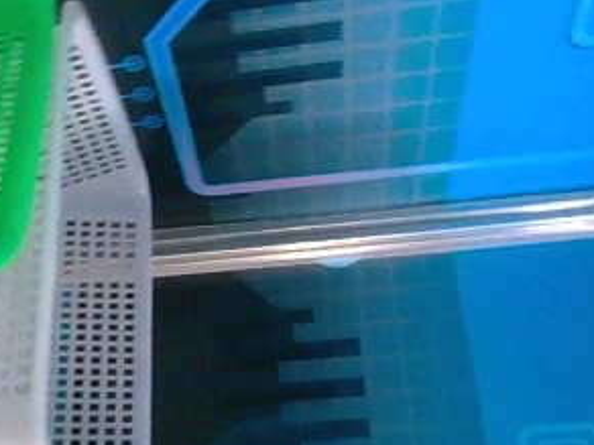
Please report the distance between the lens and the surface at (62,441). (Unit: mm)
627
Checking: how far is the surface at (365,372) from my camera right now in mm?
797
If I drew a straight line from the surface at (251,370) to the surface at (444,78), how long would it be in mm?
339
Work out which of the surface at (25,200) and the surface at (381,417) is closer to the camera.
surface at (25,200)
